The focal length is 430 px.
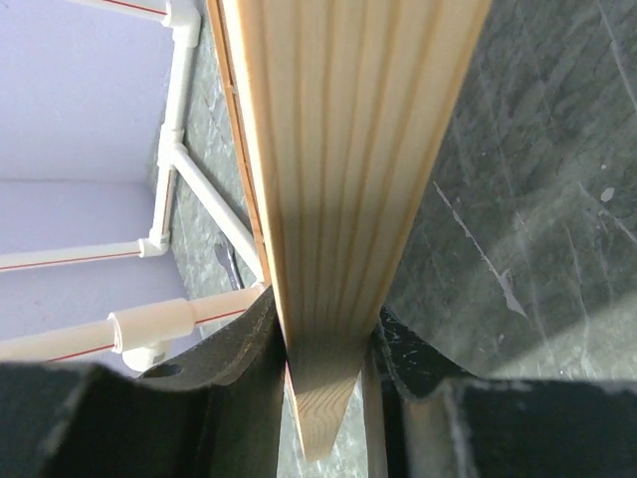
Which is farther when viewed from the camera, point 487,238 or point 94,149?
point 94,149

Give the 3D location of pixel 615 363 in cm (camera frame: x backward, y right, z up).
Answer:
(-22.8, 16.7, -7.0)

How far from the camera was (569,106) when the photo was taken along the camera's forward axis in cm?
23.7

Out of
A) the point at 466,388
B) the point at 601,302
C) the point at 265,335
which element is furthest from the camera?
the point at 601,302

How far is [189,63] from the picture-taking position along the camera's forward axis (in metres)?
0.63

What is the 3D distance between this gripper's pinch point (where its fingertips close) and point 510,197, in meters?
0.18

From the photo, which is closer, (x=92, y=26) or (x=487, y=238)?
(x=487, y=238)

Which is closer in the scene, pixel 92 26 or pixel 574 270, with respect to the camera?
pixel 574 270

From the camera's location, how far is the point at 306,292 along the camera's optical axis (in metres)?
0.09

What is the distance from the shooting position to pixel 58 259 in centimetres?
68.0

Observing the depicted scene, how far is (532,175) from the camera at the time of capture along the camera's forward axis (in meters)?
0.26

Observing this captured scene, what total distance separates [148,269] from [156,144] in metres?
0.23

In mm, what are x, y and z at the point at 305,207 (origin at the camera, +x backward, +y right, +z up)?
(-68, -2, 5)

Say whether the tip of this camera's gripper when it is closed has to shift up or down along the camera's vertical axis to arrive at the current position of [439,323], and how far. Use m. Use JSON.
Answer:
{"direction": "down", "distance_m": 0.046}

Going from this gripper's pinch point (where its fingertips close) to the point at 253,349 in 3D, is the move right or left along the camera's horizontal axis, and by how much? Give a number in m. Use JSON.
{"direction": "left", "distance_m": 0.017}

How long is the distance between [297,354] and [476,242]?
213 millimetres

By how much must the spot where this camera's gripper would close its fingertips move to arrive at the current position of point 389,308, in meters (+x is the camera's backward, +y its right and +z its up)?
(-0.217, 0.058, -0.041)

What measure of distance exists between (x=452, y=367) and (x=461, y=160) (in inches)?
9.64

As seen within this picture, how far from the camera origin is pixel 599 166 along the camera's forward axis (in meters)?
0.23

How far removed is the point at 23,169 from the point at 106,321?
1.848 feet

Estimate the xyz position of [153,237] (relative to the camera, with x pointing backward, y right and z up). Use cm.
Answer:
(-76.4, -28.4, 0.2)

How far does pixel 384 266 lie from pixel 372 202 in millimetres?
21

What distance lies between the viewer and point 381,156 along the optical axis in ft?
0.20

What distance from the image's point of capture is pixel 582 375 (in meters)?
0.24

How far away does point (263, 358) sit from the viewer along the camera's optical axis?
88 mm

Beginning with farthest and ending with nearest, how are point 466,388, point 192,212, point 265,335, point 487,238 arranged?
point 192,212 → point 487,238 → point 265,335 → point 466,388

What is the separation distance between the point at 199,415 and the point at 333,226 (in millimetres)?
36
